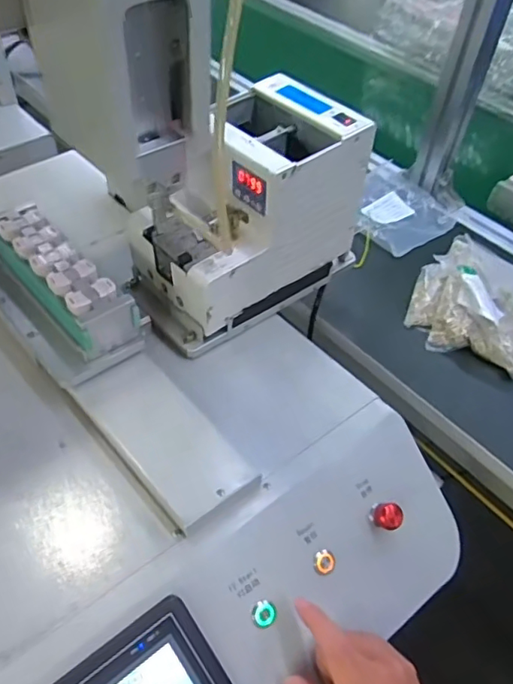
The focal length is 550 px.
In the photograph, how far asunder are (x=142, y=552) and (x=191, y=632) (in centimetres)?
7.0

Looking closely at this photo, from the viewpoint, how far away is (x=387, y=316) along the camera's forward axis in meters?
0.713

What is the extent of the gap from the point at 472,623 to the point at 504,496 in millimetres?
804

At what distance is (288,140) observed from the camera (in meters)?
0.556

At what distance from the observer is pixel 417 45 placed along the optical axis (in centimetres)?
133.5

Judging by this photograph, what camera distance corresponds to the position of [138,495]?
1.436 feet

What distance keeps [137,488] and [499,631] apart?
112.3cm

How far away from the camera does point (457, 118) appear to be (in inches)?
32.91

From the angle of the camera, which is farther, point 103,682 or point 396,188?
point 396,188

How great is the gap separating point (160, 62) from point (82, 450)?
31.1 cm

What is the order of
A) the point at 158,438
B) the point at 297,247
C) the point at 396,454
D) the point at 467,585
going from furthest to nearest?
1. the point at 467,585
2. the point at 297,247
3. the point at 396,454
4. the point at 158,438

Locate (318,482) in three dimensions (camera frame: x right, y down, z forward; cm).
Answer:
(5.3, 12.4, 47.6)

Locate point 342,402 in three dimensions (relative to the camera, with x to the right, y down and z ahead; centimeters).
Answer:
(8.1, 5.9, 52.4)

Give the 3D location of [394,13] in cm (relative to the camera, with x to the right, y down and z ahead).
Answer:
(30.2, -71.9, 135.5)

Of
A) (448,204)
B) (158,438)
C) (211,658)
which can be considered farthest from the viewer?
(448,204)

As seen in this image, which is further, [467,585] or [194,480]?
[467,585]

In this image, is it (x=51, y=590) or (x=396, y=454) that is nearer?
(x=51, y=590)

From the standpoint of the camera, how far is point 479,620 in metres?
1.212

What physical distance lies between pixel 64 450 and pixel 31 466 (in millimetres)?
31

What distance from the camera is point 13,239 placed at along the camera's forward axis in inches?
20.99

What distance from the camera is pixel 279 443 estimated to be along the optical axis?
484mm

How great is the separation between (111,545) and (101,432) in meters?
0.107

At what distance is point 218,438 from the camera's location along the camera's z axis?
47.1 centimetres
